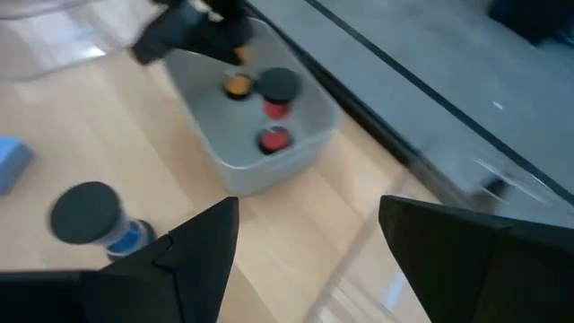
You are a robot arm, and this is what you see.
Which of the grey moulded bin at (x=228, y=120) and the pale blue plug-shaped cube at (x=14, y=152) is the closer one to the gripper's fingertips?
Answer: grey moulded bin
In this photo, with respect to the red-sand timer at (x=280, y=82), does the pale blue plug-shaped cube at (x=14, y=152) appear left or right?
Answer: left
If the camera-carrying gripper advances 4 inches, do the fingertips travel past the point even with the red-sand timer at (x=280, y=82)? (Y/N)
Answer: N
